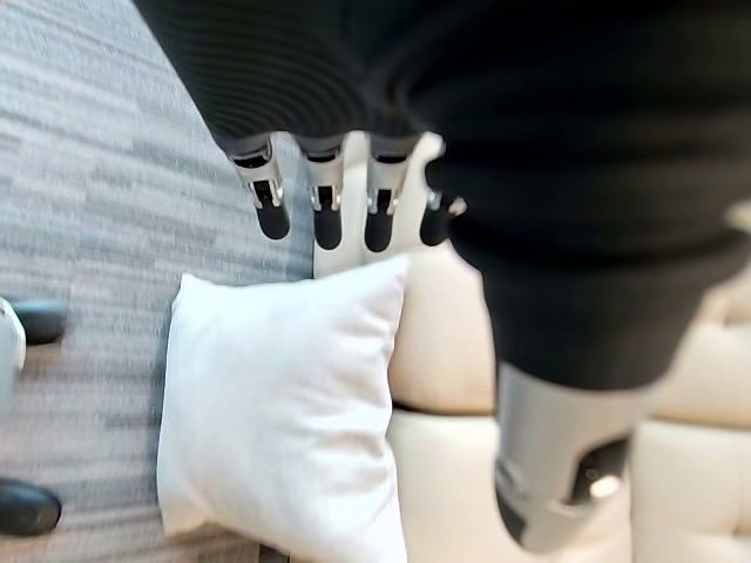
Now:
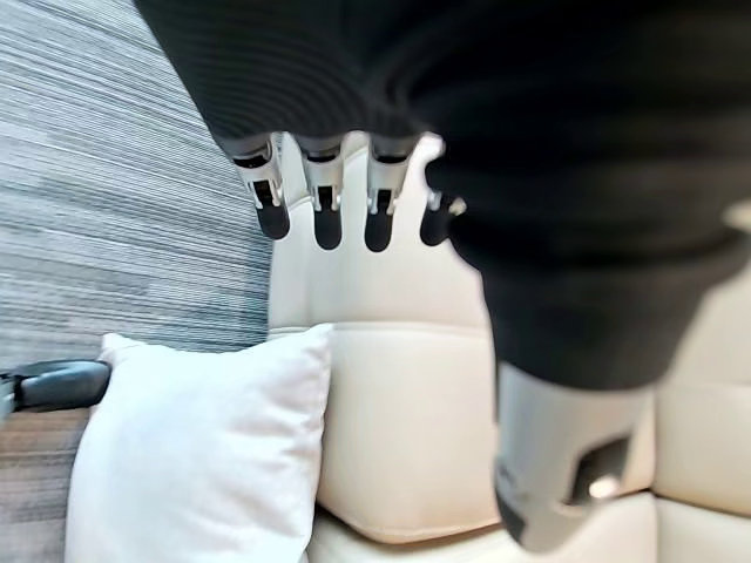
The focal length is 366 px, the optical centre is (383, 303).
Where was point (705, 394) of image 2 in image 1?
hidden
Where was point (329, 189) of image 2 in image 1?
on the gripper
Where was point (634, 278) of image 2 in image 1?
on the gripper
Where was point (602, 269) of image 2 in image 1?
on the gripper
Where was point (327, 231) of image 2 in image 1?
on the gripper
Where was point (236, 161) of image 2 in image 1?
on the gripper
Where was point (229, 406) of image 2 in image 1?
[324, 309]
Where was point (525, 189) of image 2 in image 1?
on the gripper
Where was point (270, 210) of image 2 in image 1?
on the gripper
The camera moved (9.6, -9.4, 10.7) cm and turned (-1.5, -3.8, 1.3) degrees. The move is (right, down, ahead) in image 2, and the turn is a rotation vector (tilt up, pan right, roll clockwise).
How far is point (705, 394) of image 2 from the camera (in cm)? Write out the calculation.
Match in image 1: hidden, so can't triangulate
Estimated depth ≈ 59.5 cm
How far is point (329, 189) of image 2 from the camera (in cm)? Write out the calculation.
Match in image 1: it moves with the camera, so can't triangulate
Estimated depth ≈ 16.5 cm
